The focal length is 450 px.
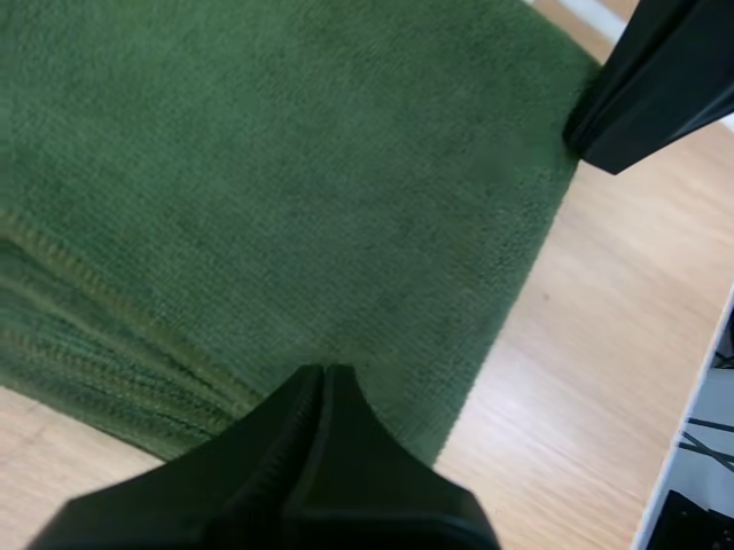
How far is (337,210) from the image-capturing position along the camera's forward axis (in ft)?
0.408

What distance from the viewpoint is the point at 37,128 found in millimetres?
111

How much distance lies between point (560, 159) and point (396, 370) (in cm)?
8.0

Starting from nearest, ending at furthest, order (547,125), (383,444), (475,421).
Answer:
(383,444), (547,125), (475,421)

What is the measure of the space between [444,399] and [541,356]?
0.204ft

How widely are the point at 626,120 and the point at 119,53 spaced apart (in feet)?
0.452

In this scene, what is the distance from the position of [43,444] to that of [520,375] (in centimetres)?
15.3

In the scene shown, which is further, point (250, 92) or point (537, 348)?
point (537, 348)

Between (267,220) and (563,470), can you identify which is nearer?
(267,220)

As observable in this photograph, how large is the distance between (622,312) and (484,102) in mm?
102

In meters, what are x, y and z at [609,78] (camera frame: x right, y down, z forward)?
(0.065, -0.054, 0.122)

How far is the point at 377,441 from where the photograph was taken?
0.076 meters

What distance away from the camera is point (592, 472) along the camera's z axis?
0.163 meters

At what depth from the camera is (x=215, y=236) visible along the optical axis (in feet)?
0.384

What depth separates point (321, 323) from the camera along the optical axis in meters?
0.118

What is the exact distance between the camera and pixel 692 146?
19.5 cm

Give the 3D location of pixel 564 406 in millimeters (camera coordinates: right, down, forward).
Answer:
(70, 49, 164)

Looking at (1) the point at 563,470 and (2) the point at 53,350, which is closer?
(2) the point at 53,350

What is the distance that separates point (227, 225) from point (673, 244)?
0.178 metres

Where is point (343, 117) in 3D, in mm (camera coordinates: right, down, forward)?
(-9, -45, 129)

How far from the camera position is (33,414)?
12.7cm

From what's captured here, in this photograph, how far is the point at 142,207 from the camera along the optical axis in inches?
4.51

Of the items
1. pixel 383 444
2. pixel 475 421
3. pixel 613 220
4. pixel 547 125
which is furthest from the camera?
pixel 613 220
